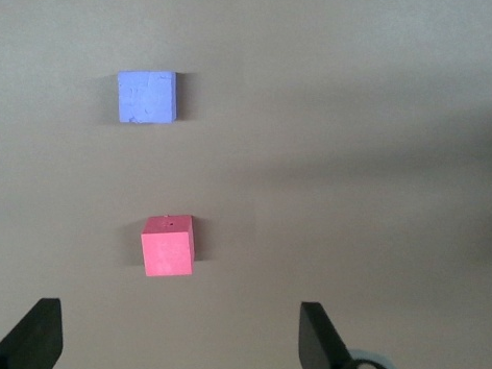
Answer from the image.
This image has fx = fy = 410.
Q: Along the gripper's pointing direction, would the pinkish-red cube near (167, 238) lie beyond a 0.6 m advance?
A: No
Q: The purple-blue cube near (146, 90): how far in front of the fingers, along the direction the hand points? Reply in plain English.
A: The axial distance from the jaws to the purple-blue cube near (146, 90) is 0.310 m.
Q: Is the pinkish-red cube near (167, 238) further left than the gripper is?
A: Yes
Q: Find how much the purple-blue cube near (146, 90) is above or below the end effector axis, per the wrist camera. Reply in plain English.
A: In the end effector frame, the vertical misalignment between the approach axis and the purple-blue cube near (146, 90) is 0.129 m up.
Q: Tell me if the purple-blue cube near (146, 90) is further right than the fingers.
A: No
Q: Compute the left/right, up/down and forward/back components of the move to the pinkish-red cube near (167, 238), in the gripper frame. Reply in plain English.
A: The TCP reaches the pinkish-red cube near (167, 238) after a tool-frame translation of 0.040 m left, 0.050 m down and 0.340 m forward.
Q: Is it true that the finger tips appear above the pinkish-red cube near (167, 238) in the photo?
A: No.
